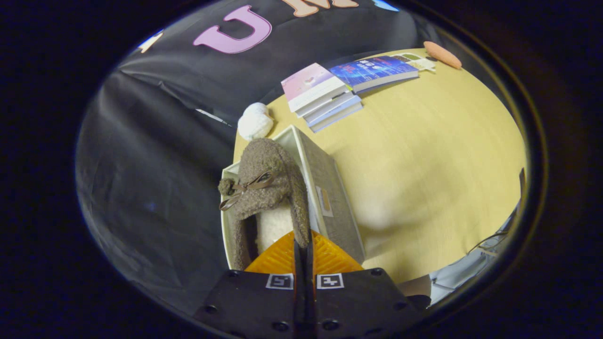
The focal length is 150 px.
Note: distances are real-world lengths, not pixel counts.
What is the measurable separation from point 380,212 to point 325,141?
0.256 metres

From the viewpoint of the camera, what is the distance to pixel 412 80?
311 millimetres

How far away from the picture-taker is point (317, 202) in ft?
0.554

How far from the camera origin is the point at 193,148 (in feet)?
1.951

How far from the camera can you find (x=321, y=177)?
0.226 m

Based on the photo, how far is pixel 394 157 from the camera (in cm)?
30.7

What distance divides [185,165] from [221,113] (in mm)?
426

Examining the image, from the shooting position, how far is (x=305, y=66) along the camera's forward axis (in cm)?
60.8

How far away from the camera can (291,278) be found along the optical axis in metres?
0.065

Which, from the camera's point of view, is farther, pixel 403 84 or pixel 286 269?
pixel 403 84

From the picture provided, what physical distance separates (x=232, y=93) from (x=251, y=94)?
0.108 m

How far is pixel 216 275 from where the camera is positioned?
467mm

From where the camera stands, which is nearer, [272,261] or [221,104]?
[272,261]

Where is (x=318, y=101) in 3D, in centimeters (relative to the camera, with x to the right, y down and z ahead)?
(3.2, -22.0, 35.7)

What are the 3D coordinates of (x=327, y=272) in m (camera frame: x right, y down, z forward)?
(0.013, 0.069, 0.077)

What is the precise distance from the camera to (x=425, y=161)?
26.5 cm

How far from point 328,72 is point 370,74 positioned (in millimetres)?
131

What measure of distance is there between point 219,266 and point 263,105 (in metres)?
0.829

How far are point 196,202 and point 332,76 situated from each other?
73.3 cm

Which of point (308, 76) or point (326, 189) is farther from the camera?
point (308, 76)

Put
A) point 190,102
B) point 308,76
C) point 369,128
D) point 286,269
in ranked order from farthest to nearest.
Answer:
point 190,102, point 308,76, point 369,128, point 286,269

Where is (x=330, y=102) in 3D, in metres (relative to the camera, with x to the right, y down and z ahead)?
(0.067, -0.224, 0.365)

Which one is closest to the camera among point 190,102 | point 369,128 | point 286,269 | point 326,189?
point 286,269
